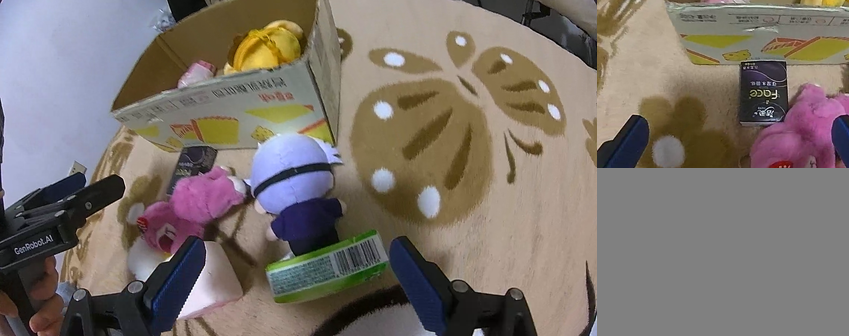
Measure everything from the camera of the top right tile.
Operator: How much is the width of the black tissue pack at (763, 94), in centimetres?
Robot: 4.8
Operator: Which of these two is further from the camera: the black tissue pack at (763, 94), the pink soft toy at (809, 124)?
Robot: black tissue pack
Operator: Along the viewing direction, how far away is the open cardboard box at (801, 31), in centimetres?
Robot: 17.4
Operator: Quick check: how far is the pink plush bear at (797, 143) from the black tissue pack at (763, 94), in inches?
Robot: 2.6
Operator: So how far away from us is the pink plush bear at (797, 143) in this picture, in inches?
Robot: 6.2
